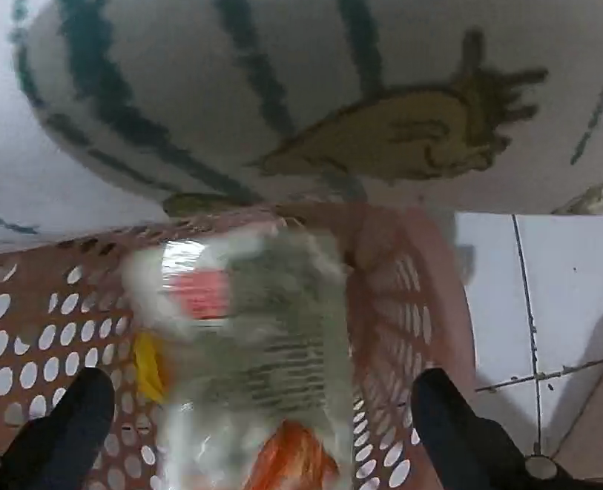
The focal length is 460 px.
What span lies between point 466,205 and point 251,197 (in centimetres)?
4.1

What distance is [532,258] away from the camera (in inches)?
13.61

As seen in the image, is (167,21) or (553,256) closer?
(167,21)

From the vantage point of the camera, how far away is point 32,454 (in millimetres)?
72

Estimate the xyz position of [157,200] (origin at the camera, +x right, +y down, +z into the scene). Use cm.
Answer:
(-2.4, -0.7, 7.2)

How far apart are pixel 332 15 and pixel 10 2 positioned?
0.142 feet

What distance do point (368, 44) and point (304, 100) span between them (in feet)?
0.034

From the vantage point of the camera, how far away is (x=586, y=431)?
30.3 centimetres

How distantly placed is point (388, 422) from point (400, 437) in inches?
1.16

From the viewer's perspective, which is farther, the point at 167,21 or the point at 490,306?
the point at 490,306

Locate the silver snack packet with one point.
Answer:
(256, 388)

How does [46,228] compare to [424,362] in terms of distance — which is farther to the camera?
[424,362]

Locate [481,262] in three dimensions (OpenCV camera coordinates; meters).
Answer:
(0.148, 0.014, 0.353)

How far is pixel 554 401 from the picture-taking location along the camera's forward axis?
333 mm

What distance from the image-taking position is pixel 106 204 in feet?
0.231

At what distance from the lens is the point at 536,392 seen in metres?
0.337

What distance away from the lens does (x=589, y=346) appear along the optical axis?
12.99 inches

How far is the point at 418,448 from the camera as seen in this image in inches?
6.46
